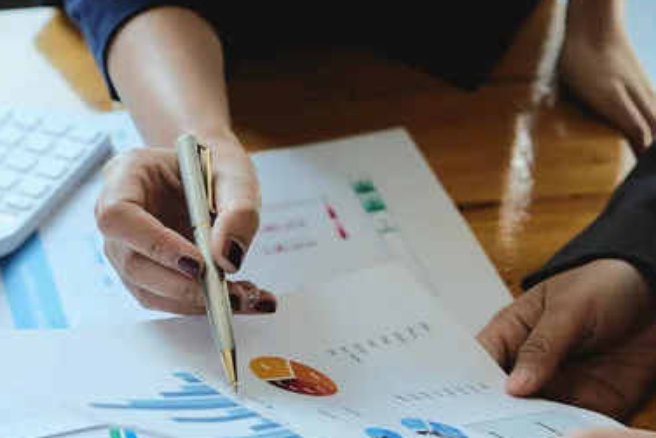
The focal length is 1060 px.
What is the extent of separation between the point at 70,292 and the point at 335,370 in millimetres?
219

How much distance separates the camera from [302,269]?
29.5 inches

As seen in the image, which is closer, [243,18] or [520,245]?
[520,245]

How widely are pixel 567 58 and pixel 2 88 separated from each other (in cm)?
49

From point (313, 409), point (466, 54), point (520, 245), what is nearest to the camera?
point (313, 409)

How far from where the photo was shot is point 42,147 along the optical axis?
0.82 m

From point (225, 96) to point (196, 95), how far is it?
0.05 m

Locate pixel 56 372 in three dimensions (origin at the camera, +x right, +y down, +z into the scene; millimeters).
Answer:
(-137, 78, 538)

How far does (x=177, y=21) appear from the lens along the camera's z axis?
0.84 metres

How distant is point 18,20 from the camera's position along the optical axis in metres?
0.97

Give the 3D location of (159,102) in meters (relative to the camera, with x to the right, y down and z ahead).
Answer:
(-0.12, -0.09, 0.79)

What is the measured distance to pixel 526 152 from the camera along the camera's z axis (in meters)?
0.88

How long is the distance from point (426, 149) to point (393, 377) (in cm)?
32

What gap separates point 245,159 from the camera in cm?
73

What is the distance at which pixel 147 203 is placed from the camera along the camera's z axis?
2.16 ft

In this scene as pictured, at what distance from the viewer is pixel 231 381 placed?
0.55 metres

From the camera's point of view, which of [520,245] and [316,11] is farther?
[316,11]

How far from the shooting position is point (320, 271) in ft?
2.46

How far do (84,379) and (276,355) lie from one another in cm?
11

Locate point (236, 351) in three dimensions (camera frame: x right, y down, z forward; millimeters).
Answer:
(-50, 73, 584)

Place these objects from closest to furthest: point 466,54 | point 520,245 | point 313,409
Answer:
point 313,409, point 520,245, point 466,54

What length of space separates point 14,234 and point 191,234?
0.45 feet

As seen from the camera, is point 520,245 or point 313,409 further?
point 520,245
